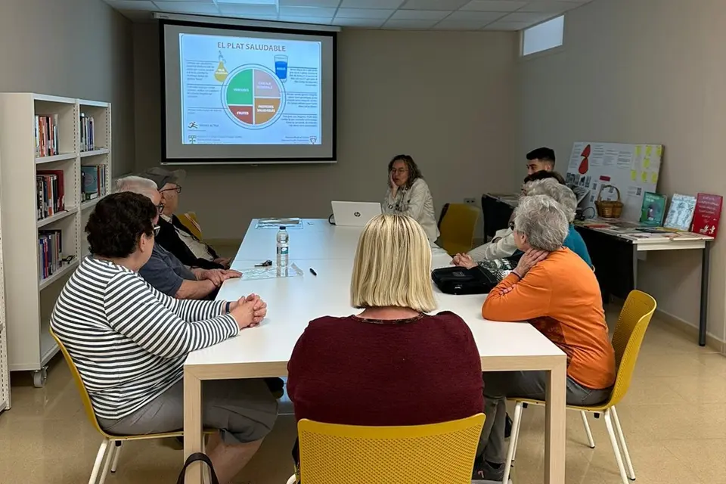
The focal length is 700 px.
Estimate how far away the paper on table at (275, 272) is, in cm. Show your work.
Endpoints: (242, 276), (303, 271)
True size ≈ 28.6 cm
Apparent size = √((303 - 242)² + (276 - 271)²) = 61 px
Depth = focal length × true size / apparent size = 700 × 28.6 / 61 = 328.2 cm
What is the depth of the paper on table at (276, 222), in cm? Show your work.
Endpoints: (257, 223), (302, 222)
True size ≈ 33.8 cm
Apparent size = √((302 - 257)² + (223 - 222)²) = 45 px
Depth = focal length × true size / apparent size = 700 × 33.8 / 45 = 525.8 cm
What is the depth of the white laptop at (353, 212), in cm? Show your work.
Endpoints: (331, 211), (381, 212)
True size ≈ 36.6 cm
Apparent size = √((381 - 331)² + (212 - 211)²) = 50 px
Depth = focal length × true size / apparent size = 700 × 36.6 / 50 = 512.4 cm
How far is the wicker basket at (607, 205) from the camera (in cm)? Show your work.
Endpoints: (609, 184), (609, 218)
True size ≈ 26.2 cm
Apparent size = 218 - 184 = 34 px
Depth = focal length × true size / apparent size = 700 × 26.2 / 34 = 539.4 cm
